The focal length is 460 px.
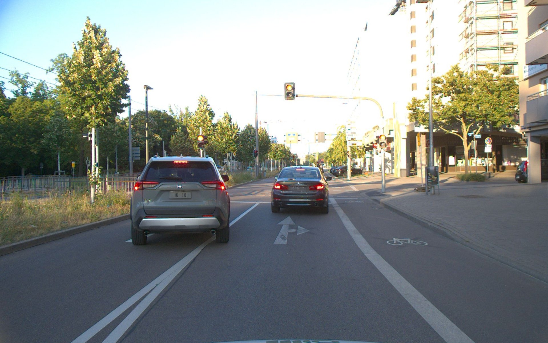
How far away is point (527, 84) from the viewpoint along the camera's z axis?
26.2m

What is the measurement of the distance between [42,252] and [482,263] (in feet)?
23.8

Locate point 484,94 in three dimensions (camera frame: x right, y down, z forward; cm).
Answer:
(1887, -646, 4220)

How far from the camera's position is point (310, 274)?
21.1 feet

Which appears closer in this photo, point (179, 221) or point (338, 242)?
point (179, 221)

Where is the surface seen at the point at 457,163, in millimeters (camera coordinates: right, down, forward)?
(21955, -677, 56566)

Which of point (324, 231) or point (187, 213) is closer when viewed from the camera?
point (187, 213)

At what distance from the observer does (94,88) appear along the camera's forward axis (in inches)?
618

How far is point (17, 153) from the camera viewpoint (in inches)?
2652

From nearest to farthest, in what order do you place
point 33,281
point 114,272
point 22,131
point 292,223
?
point 33,281 < point 114,272 < point 292,223 < point 22,131

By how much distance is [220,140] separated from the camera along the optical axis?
44.2 m

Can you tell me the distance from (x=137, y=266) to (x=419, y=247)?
16.6ft

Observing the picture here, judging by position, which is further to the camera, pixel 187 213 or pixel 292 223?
pixel 292 223

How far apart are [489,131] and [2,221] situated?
4612 cm

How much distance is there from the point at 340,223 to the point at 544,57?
51.6ft

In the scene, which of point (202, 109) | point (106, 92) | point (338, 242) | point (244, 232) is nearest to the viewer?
point (338, 242)

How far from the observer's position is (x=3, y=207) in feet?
39.3

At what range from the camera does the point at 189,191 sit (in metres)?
8.07

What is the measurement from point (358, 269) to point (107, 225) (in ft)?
23.3

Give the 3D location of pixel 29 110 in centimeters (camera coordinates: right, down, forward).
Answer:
(-3685, -827, 6829)

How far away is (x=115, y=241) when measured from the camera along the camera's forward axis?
359 inches

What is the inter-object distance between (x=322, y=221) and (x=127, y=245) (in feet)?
17.8

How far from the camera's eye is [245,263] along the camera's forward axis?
7.13m
